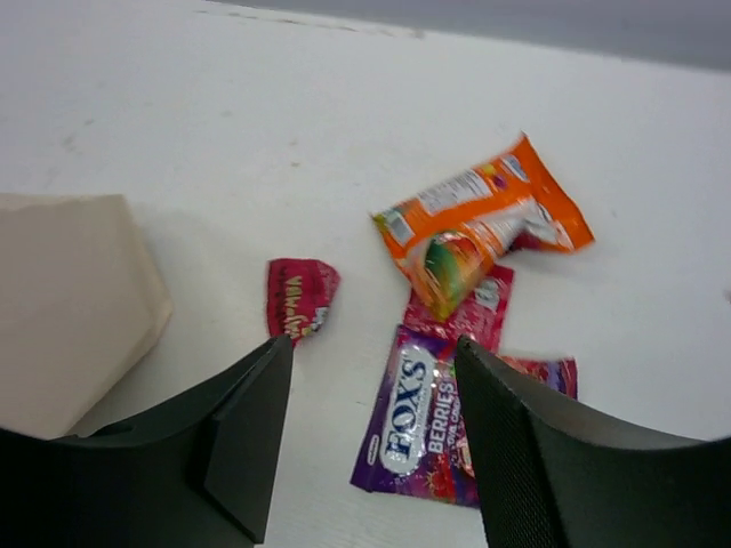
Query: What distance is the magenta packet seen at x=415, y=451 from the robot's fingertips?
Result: 22.9 centimetres
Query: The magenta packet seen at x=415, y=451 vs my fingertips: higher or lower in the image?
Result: lower
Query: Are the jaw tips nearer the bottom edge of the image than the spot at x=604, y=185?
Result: yes
